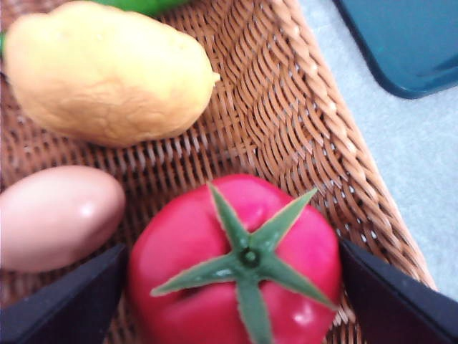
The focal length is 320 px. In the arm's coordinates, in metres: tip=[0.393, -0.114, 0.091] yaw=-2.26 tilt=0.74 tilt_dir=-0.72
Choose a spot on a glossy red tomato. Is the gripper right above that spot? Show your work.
Glossy red tomato: pixel (179, 237)
Going straight down, the gripper lands at: (236, 250)
Offset right in the picture: about -0.020 m
Offset up in the picture: about 0.002 m
Picture right, in the arm's axes = (cos(yaw), sin(yaw)) = (cos(-2.26), sin(-2.26)) = (-0.636, -0.772)
Picture up, in the arm's axes = (-sin(yaw), cos(yaw)) = (0.772, -0.636)
Move = offset right * picture right + offset up * picture up = -0.020 * (-0.636, -0.772) + 0.002 * (0.772, -0.636) = (0.014, 0.014) m
Goal = tip + move = (0.393, -0.114) + (0.014, 0.014) = (0.407, -0.100) m
Length of the move = sqrt(0.014^2 + 0.014^2) = 0.01980 m
Lined up (within 0.02 m)? 0.01980 < 0.02, so yes
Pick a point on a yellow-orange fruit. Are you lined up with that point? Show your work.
Yellow-orange fruit: pixel (108, 72)
Going straight down, the gripper lands at: (236, 250)
Offset right in the picture: about -0.055 m
Offset up in the picture: about 0.073 m
Picture right, in the arm's axes = (cos(yaw), sin(yaw)) = (cos(-2.26), sin(-2.26)) = (-0.636, -0.772)
Picture up, in the arm's axes = (-sin(yaw), cos(yaw)) = (0.772, -0.636)
Move = offset right * picture right + offset up * picture up = -0.055 * (-0.636, -0.772) + 0.073 * (0.772, -0.636) = (0.091, -0.004) m
Goal = tip + move = (0.393, -0.114) + (0.091, -0.004) = (0.484, -0.118) m
Length of the move = sqrt(0.091^2 + (-0.004)^2) = 0.091 m
Lined up (within 0.02 m)? 0.091 >= 0.02, so no
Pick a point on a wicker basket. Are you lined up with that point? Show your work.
Wicker basket: pixel (300, 129)
Going straight down, the gripper lands at: (236, 250)
Offset right in the picture: about 0.032 m
Offset up in the picture: about 0.060 m
Picture right, in the arm's axes = (cos(yaw), sin(yaw)) = (cos(-2.26), sin(-2.26)) = (-0.636, -0.772)
Picture up, in the arm's axes = (-sin(yaw), cos(yaw)) = (0.772, -0.636)
Move = offset right * picture right + offset up * picture up = 0.032 * (-0.636, -0.772) + 0.060 * (0.772, -0.636) = (0.026, -0.063) m
Goal = tip + move = (0.393, -0.114) + (0.026, -0.063) = (0.419, -0.177) m
Length of the move = sqrt(0.026^2 + (-0.063)^2) = 0.068 m
Lined up (within 0.02 m)? 0.068 >= 0.02, so no
